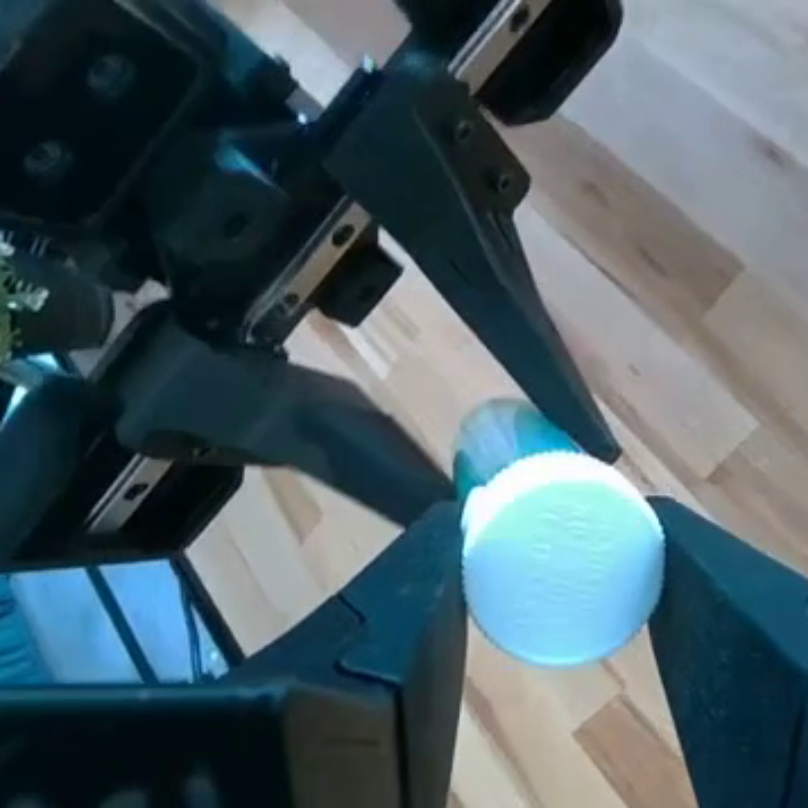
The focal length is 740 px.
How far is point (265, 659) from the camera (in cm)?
6.2
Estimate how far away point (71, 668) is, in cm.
224.7
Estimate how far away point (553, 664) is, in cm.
9.4
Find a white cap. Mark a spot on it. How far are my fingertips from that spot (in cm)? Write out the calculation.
Where the fingertips would meet: at (563, 528), depth ~ 10.9 cm
White cap: at (560, 519), depth ~ 9.1 cm
Ahead = object depth - fingertip depth = 9.1 - 10.9 = -1.8 cm
Right of the fingertips ~ -0.2 cm
Down from the fingertips ~ -0.4 cm
Total distance = sqrt(ahead**2 + right**2 + down**2) = sqrt((-1.8)**2 + (-0.2)**2 + (-0.4)**2) = 1.9 cm
